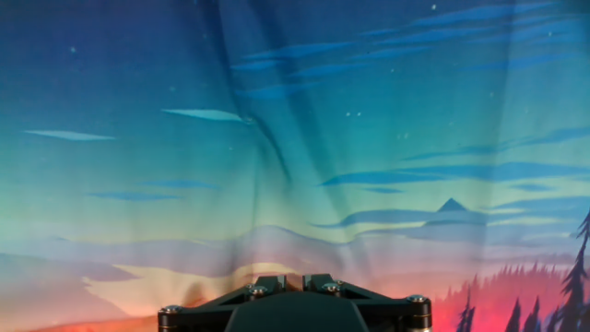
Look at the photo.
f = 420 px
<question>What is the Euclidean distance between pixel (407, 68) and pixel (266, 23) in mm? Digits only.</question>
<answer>107</answer>
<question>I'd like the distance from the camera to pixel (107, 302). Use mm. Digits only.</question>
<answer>340</answer>
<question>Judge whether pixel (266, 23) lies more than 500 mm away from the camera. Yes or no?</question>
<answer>no</answer>
